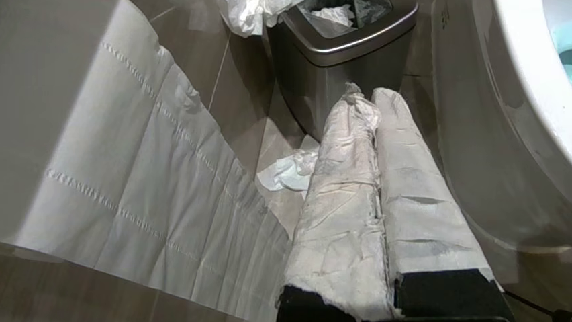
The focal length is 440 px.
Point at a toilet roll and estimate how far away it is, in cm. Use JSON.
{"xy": [67, 161], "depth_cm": 15.3}
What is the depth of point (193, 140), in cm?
24.6
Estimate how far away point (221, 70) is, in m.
0.578
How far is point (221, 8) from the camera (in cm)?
55.0
